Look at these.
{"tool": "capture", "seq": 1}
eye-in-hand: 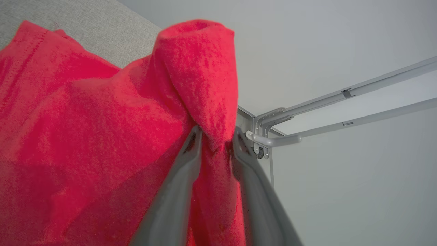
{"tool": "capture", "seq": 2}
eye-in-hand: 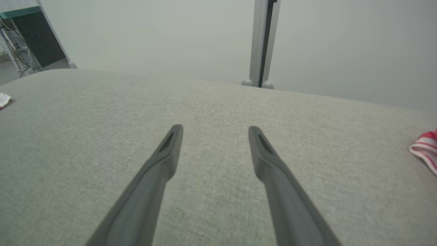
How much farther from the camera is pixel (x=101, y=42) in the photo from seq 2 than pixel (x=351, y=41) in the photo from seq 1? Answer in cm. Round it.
21 centimeters
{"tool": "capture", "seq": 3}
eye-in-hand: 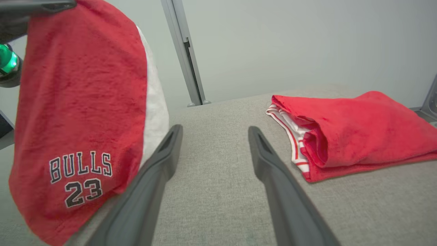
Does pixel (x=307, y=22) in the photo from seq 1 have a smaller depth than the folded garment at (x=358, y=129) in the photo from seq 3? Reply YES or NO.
NO
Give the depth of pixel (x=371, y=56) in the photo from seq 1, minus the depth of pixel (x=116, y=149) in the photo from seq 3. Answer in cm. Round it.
35 centimeters
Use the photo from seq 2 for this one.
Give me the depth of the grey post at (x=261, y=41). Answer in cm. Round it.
roughly 50 centimeters
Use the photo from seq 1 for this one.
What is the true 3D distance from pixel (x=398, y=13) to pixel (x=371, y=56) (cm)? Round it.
roughly 17 centimeters
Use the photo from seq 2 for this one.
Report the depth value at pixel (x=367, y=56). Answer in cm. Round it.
roughly 42 centimeters
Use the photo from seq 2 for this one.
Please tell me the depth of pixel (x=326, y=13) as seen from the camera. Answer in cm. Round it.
roughly 40 centimeters
